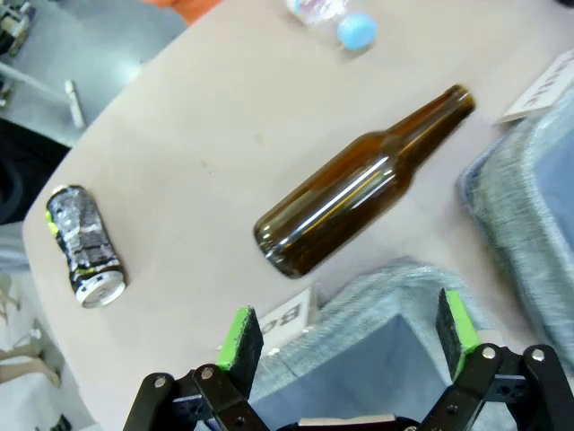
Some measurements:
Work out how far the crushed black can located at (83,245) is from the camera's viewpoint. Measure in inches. Roughly 11.2 inches from the viewpoint.
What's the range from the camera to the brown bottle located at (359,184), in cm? About 20.9 centimeters.
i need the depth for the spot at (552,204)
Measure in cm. Looks like 20.5 centimeters.
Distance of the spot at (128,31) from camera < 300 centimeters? yes
